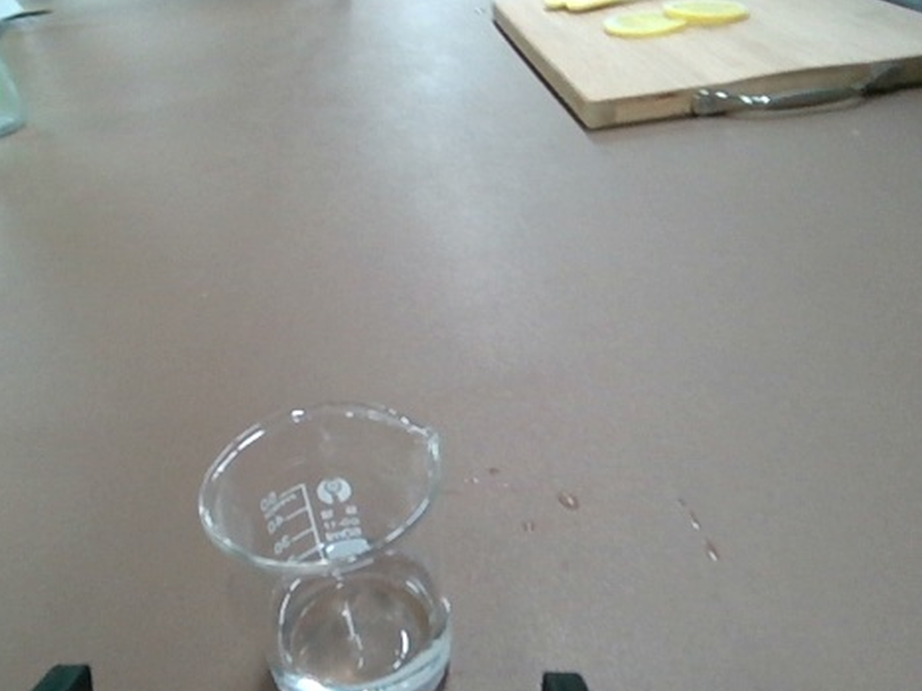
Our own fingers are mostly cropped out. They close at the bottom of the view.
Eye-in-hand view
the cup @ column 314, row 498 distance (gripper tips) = 6.2 centimeters
